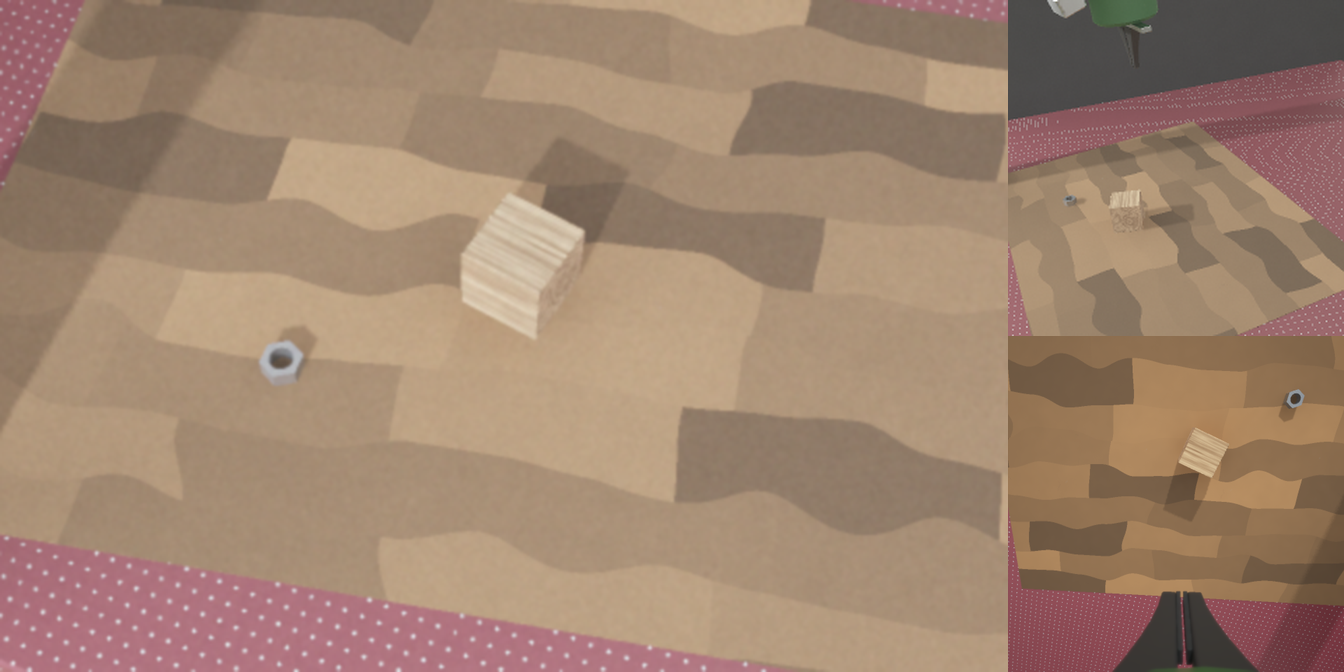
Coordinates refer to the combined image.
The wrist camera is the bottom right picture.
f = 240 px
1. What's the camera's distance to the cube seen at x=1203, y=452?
It's roughly 29 cm from the lens.
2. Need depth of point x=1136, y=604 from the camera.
Close to 41 cm.
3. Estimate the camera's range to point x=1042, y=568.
Estimated at 39 cm.
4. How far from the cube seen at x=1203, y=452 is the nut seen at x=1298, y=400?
Approximately 14 cm.
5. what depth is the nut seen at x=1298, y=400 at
The nut seen at x=1298, y=400 sits about 31 cm away.
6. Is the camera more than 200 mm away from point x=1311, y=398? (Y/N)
Y.
